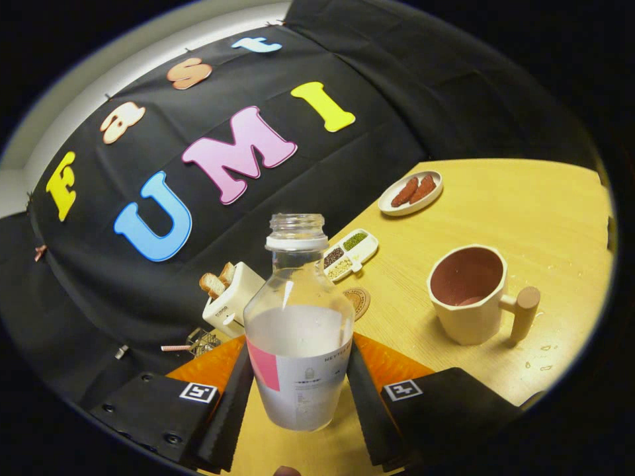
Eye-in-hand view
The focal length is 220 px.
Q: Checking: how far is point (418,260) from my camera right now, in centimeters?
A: I'd say 37.7 centimeters.
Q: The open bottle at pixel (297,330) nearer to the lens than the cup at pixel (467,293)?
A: yes
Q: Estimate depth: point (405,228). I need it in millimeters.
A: Its depth is about 489 millimeters.
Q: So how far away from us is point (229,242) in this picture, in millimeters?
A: That's 670 millimeters.
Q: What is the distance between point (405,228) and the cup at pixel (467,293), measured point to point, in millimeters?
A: Looks like 299 millimeters.
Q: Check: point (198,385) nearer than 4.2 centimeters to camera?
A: no
